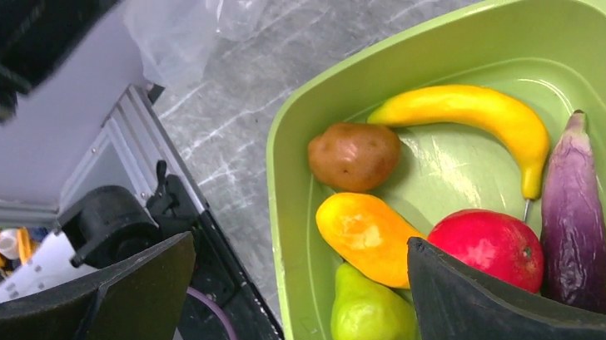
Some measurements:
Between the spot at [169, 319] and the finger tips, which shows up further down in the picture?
the spot at [169, 319]
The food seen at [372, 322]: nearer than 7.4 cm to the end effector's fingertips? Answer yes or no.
no
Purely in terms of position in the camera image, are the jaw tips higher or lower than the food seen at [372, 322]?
higher
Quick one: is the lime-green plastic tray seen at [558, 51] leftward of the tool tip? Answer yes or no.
no
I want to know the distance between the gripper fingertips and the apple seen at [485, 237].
15.5 cm
